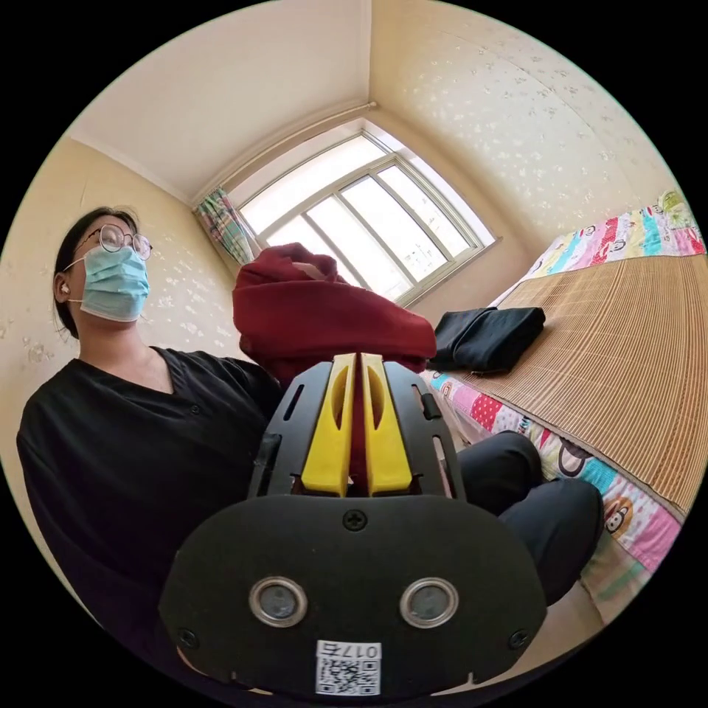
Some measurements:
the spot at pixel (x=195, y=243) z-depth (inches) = 52.7
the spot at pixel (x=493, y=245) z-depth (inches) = 64.5
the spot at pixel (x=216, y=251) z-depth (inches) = 67.9
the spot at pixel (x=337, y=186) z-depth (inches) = 75.7
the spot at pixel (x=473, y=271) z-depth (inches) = 67.2
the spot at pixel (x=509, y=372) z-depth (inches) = 23.8
